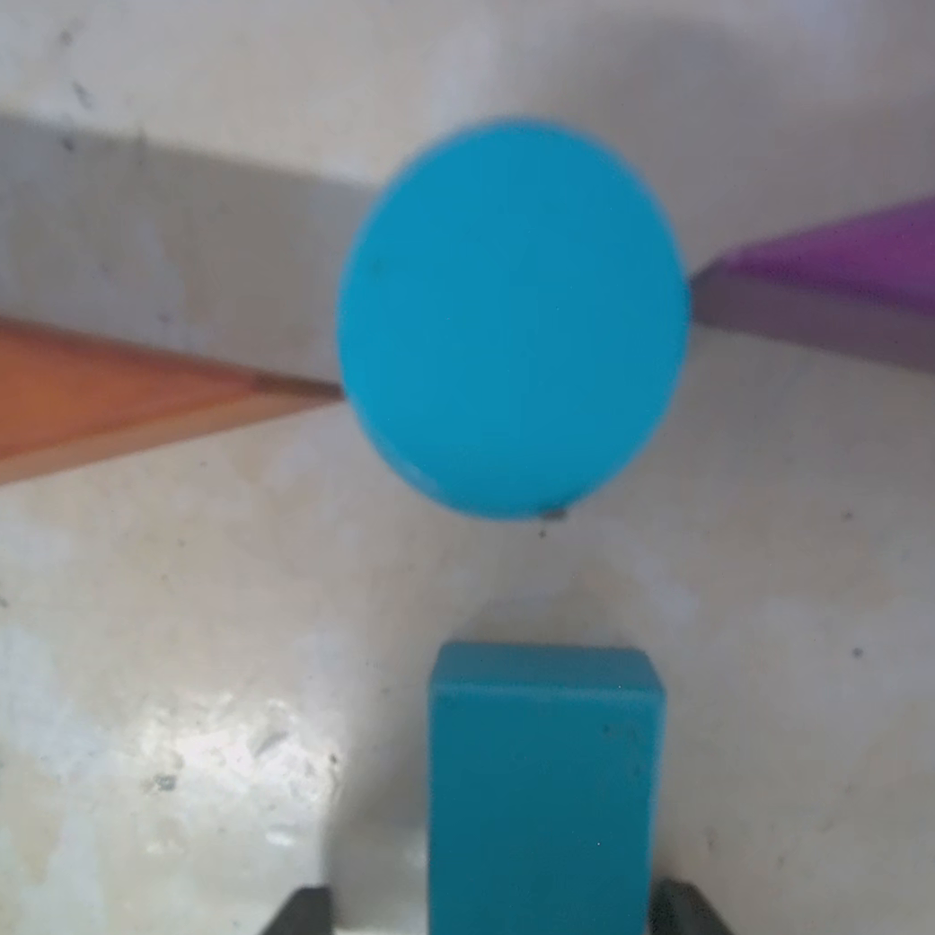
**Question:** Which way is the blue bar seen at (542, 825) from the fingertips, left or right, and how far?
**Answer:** right by 0.2 in

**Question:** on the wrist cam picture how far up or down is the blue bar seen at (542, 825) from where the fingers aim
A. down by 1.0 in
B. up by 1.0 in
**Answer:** B

